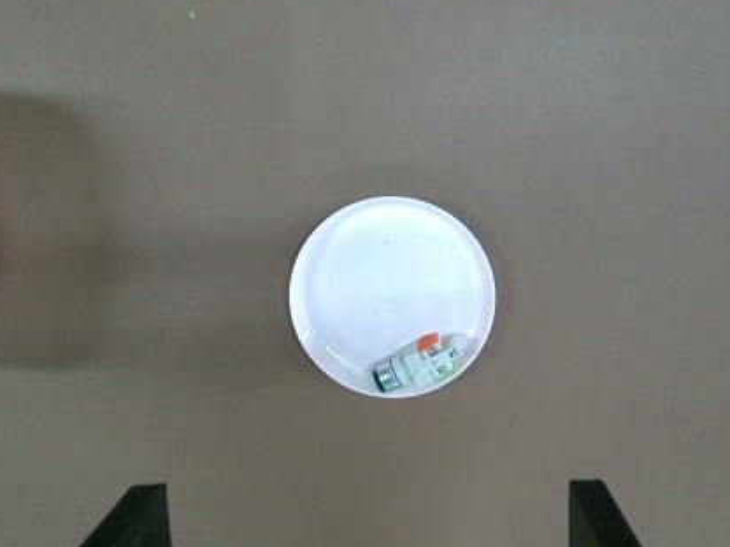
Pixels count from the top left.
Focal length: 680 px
what depth is the point @ <390, 291> at
Answer in inches.

around 24.5 inches

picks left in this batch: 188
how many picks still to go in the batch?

There are 188 picks left in this batch.

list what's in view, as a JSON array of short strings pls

["round white plate", "small cylindrical item with a silver end and an orange patch", "plain brownish-grey surface", "two dark gripper fingertips"]

What's the camera depth reading for the spot at pixel <702, 497>? Answer in inches.

around 25.2 inches

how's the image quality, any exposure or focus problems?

It's a bit soft, and the brightest object is close to blown out against the dull background.

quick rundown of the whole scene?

A round white plate sits near the middle of a plain brownish-grey surface, with a small cylindrical item lying near its lower edge. The item is mostly white with a silver end and an orange patch. Two dark gripper fingertips show at the bottom of the frame, and a soft shadow falls on the left.

I want to know how far the spot at pixel <515, 481> is from the point @ <390, 291>. Answer in inches.

around 8.8 inches

How far does the spot at pixel <515, 481> lie from the point of view of this shot? Answer in inches.

around 25.8 inches

